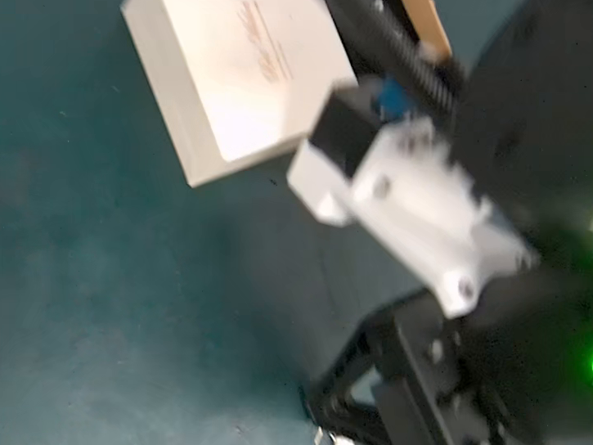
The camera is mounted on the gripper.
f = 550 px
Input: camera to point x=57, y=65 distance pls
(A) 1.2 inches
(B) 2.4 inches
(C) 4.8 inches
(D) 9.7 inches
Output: D
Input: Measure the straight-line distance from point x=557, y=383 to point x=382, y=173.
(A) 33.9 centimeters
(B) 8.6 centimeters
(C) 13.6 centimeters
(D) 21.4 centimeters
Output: B
